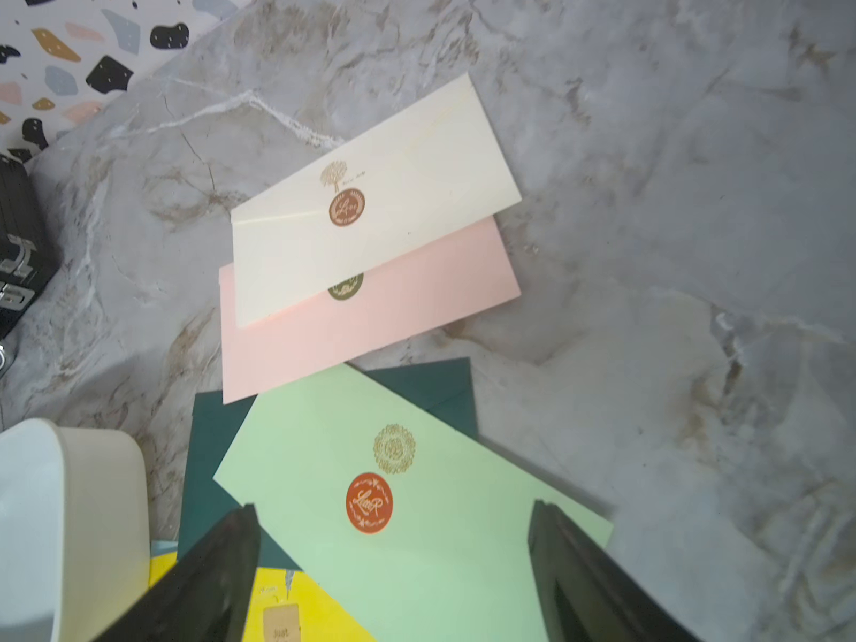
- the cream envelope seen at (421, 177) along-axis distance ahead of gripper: 20 cm
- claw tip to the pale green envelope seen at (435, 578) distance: 13 cm
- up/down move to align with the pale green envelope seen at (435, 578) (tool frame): down 12 cm
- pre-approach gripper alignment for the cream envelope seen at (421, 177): right 2 cm, up 6 cm
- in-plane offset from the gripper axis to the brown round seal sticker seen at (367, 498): left 2 cm, down 10 cm
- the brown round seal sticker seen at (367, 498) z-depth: 22 cm
